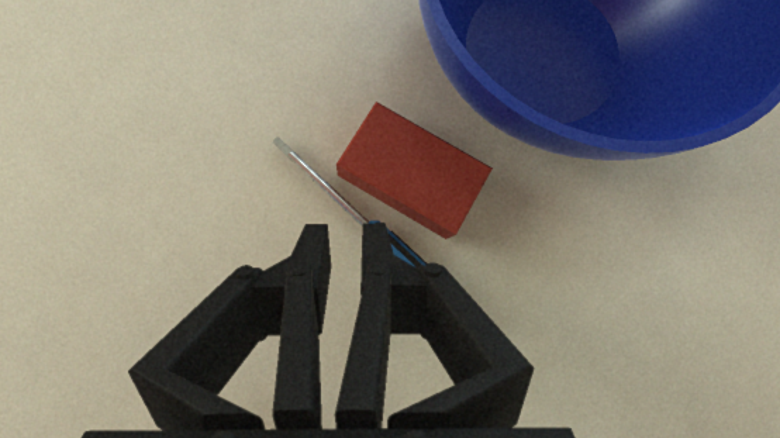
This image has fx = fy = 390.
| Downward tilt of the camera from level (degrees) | 80 |
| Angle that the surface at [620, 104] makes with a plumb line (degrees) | 43 |
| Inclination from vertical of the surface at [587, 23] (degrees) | 90 |
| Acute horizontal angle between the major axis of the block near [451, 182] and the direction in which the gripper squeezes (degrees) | 31 |
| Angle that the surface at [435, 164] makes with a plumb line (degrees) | 90 |
